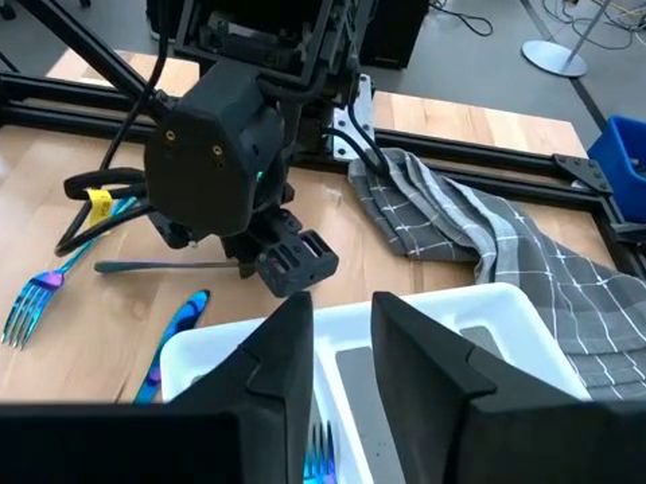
Q1. Which sits closer to the camera, point (621, 65) or point (20, 206), in this frame? Tell me briefly.
A1. Closer: point (20, 206)

Q2. Estimate how far from the lens point (617, 304) is. [centimetres] Roughly is fine. Tell me briefly.
A2. About 44 centimetres.

Q3. If you stretched a string from point (555, 26) straight to point (621, 65), how long would it be (centimetres)? Roughly is fine. Tell me briefly.
A3. ~49 centimetres

Q4. Camera-to-point (323, 421) range (centimetres)? Roughly is fine. Tell me briefly.
A4. Around 33 centimetres.

Q5. How long would a straight line from point (323, 421) to point (32, 225) be (centimetres)? Roughly is fine. Tell me briefly.
A5. Estimated: 33 centimetres.

Q6. Need to know the nearer one: point (32, 225) or point (555, 26). Tell me briefly.
A6. Closer: point (32, 225)

Q7. How far does point (298, 374) lie from the point of view of this shot (centimetres)? Roughly is fine. Tell me briefly.
A7. 7 centimetres, roughly.

